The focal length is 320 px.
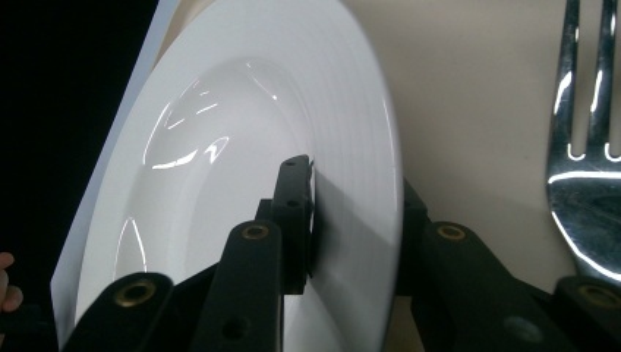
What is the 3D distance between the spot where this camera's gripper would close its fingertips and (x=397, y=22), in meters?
0.07

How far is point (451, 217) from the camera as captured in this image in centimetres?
9.1

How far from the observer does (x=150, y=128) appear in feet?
0.64

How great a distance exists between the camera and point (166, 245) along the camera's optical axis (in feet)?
0.62

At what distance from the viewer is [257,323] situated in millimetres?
49

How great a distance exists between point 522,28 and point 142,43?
45.5 centimetres

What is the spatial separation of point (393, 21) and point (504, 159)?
0.227ft

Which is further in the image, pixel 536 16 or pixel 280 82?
pixel 280 82

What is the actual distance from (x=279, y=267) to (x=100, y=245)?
0.18 meters

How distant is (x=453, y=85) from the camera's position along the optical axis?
100 mm

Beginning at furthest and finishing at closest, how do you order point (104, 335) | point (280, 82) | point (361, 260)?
1. point (280, 82)
2. point (361, 260)
3. point (104, 335)

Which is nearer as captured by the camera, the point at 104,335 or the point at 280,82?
the point at 104,335

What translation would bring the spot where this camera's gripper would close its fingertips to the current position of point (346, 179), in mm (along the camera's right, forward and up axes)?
(0, -33, 6)

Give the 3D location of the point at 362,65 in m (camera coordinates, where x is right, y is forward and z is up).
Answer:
(0.013, 0.080, 0.028)

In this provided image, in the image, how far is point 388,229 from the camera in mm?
67

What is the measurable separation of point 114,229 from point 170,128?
70mm

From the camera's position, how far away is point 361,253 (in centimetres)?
7.1

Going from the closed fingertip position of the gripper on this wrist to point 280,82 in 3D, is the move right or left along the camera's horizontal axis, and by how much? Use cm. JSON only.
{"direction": "left", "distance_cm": 2.0}

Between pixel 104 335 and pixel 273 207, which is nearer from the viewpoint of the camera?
pixel 104 335

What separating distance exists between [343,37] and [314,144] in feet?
0.10

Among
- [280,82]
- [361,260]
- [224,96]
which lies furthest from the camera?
[224,96]

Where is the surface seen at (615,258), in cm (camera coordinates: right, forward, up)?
(6.4, 6.6, -1.7)

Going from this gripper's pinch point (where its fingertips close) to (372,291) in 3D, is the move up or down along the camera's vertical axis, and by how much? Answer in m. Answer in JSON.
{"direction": "down", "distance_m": 0.017}

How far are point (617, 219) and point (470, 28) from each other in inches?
2.62

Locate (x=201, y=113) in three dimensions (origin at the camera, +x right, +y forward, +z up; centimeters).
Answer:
(-6.2, 18.2, 3.6)

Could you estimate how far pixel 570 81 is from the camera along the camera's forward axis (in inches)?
3.08

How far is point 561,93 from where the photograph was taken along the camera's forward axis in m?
0.08
